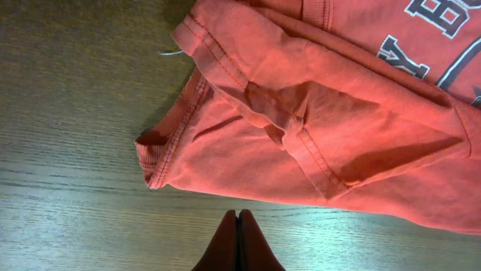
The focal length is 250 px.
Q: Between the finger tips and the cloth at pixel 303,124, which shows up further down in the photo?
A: The finger tips are further down in the photo.
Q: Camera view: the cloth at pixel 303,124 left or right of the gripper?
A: The cloth at pixel 303,124? right.
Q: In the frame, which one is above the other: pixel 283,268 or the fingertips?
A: The fingertips appear above pixel 283,268 in the frame.
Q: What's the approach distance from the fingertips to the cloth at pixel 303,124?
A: About 0.077 m along the axis.
